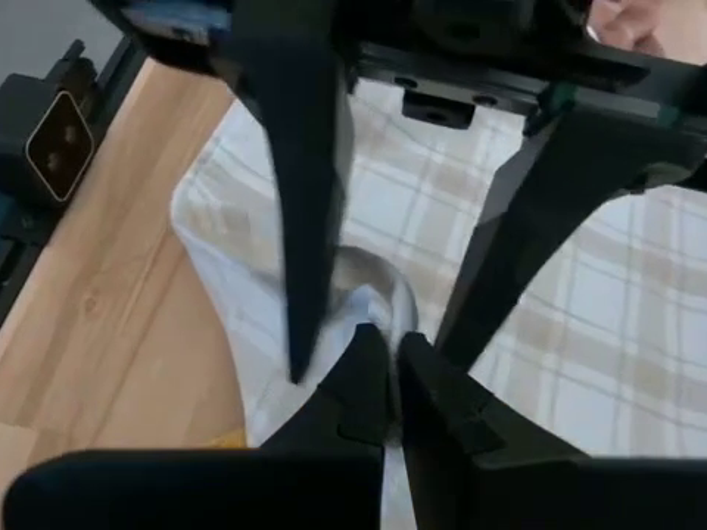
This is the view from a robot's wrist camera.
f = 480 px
> Estimate how far from the lens pixel x=413, y=93 is. A rough figure will do.
I'd estimate 14 centimeters.
> Say the depth of pixel x=259, y=44. A rough figure will do.
Its depth is about 10 centimeters.
> Need to know the nearer one: pixel x=698, y=371 or pixel x=360, y=64.
Looks like pixel x=360, y=64.
